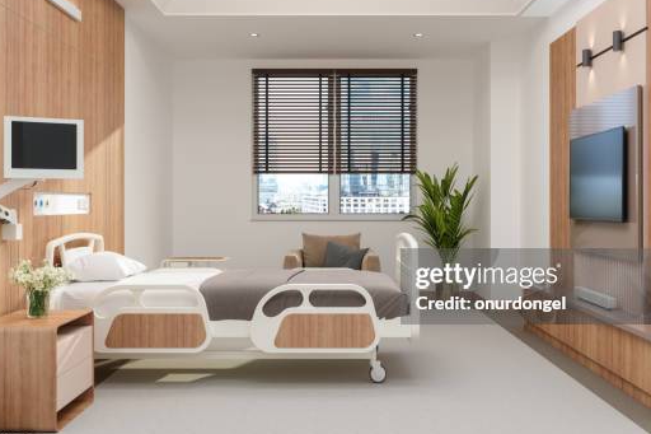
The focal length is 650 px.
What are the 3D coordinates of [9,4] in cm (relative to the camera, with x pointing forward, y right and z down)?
(383, -187, -126)

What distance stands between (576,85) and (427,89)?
2708 millimetres

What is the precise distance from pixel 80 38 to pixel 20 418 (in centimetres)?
282

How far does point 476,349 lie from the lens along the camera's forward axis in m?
5.29

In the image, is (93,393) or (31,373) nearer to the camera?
(31,373)

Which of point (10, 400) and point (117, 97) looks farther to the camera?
point (117, 97)

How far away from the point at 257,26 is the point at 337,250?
2375mm

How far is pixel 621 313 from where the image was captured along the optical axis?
426 cm

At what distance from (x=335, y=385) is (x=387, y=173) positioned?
398 centimetres

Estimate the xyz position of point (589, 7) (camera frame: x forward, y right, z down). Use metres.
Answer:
(5.09, 2.10, -1.67)

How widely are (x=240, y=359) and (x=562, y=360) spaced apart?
244 centimetres

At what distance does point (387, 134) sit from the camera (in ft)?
25.7

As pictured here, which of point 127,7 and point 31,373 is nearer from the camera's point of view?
point 31,373

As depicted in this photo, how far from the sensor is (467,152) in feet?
25.6

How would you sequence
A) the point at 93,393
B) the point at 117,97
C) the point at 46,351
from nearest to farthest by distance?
the point at 46,351 → the point at 93,393 → the point at 117,97

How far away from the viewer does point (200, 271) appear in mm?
5146

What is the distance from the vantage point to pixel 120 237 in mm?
5775

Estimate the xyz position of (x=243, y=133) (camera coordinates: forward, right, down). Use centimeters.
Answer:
(783, -99, -102)

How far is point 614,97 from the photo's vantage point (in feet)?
14.7

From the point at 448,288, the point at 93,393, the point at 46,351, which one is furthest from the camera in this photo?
the point at 448,288

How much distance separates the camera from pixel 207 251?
309 inches

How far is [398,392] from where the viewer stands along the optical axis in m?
4.11

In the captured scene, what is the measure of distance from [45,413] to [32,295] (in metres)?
0.63
